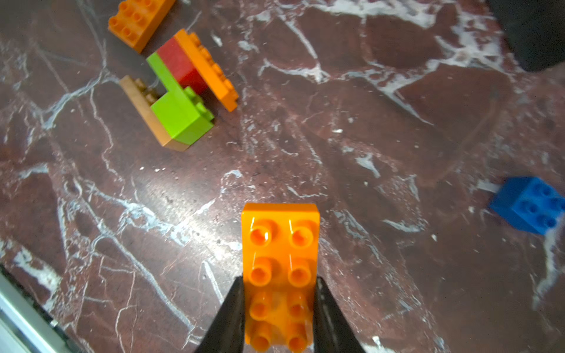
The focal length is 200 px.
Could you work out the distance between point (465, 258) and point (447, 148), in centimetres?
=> Roughly 5.8 centimetres.
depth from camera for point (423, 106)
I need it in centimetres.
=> Looks like 9.3 centimetres.
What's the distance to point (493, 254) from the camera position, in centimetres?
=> 10.5 centimetres.
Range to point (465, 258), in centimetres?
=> It's 10.6 centimetres away.
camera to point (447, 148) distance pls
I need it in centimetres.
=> It's about 9.6 centimetres away.
